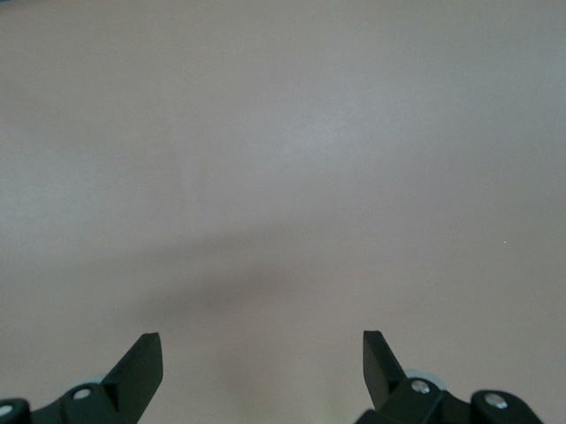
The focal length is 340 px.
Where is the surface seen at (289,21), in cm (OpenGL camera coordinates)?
(0.8, 34.9, -61.8)

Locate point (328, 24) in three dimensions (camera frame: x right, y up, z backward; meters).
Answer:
(0.078, 0.344, -0.617)

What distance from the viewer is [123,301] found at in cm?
67.1

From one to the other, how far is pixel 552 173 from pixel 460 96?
0.229 meters

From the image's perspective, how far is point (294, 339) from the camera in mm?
676

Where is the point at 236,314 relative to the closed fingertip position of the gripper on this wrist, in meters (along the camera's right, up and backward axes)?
(-0.085, -0.140, -0.508)

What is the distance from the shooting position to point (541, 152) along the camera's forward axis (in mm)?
634

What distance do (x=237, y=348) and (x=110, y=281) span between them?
0.929ft

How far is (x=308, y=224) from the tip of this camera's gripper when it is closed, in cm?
49.6

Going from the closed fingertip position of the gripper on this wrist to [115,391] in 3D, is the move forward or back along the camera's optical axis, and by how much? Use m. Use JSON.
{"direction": "back", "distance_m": 0.051}

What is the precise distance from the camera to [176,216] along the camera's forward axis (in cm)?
65.6

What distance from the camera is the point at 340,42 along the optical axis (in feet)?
2.032

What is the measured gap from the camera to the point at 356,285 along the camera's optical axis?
2.178 ft

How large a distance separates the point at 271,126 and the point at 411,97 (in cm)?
26.5

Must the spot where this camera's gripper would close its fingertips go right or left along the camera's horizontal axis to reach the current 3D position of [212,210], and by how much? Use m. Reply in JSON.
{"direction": "left", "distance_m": 0.128}

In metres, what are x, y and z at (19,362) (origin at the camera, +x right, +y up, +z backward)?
(-0.534, -0.301, -0.683)

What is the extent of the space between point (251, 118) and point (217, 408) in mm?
584

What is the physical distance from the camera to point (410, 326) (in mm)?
672

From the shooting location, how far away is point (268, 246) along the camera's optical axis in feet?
2.165

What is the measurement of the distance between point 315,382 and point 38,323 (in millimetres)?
565

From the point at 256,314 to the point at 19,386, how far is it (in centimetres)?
50.3

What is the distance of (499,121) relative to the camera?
0.630 meters
